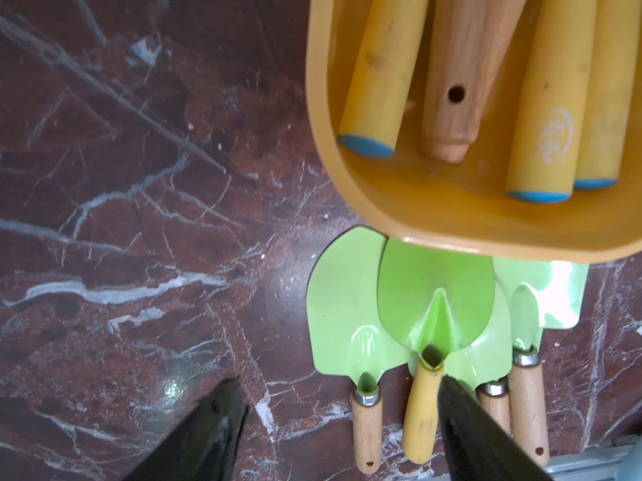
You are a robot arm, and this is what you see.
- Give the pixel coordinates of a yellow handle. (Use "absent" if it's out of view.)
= (420, 416)
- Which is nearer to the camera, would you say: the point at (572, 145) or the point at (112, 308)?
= point at (572, 145)
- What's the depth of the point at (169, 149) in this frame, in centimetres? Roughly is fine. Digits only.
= 14
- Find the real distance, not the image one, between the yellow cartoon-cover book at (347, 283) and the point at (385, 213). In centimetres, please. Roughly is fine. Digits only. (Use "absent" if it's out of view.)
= absent
